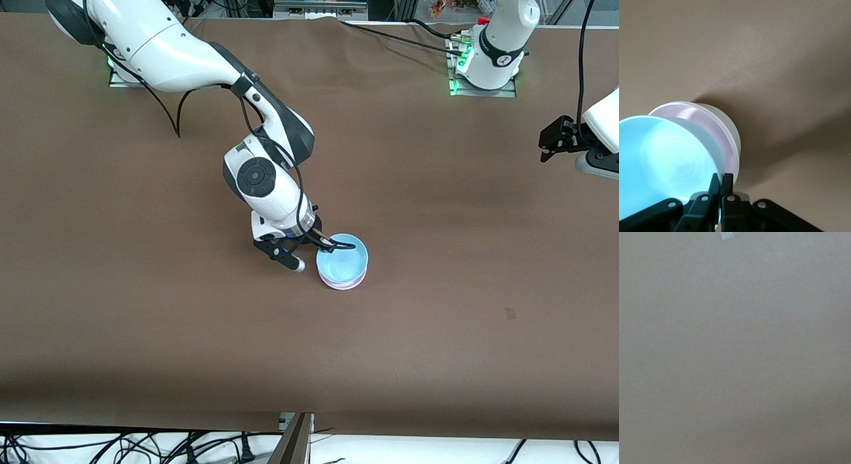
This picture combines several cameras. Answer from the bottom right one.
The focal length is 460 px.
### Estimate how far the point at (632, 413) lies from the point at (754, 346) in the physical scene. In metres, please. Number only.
0.176

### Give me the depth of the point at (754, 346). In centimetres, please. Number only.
55.7

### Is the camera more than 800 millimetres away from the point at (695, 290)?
No

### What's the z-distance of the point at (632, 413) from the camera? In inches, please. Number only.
23.5

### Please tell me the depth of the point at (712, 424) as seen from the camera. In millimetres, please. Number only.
579

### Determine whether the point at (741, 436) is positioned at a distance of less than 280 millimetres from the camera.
No

